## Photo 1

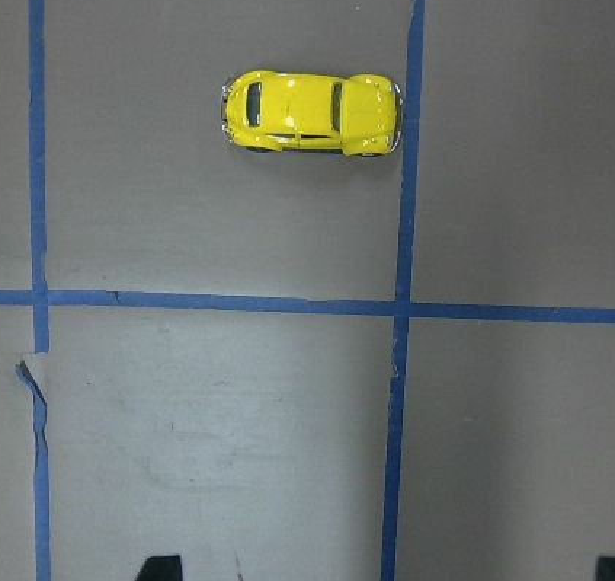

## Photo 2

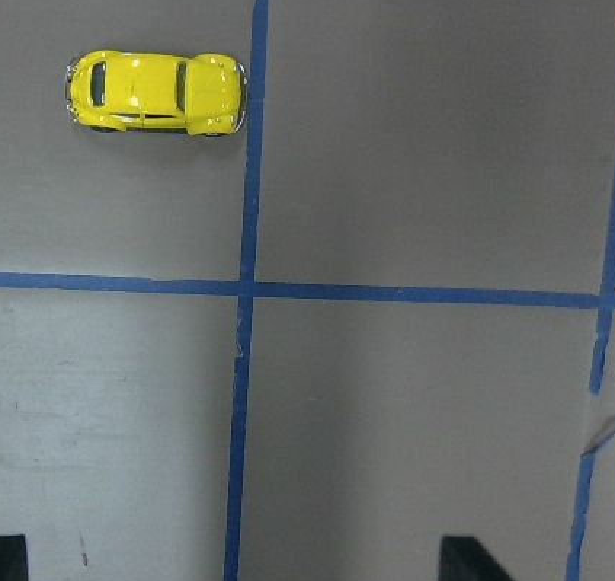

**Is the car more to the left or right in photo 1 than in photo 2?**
right

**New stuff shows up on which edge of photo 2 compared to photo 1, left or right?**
right

